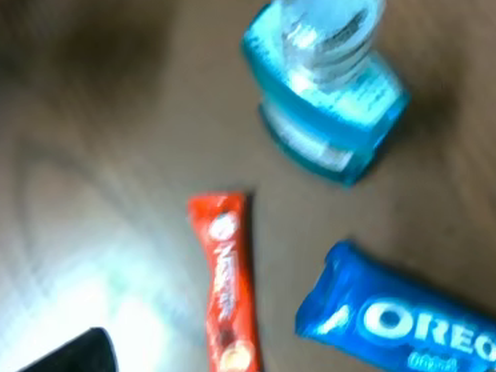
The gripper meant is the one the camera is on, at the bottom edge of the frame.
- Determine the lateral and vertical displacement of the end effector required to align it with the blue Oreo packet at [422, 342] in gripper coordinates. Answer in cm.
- 6.6 cm to the right; 11.2 cm down
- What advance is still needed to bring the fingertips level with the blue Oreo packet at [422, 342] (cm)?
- 12.7 cm
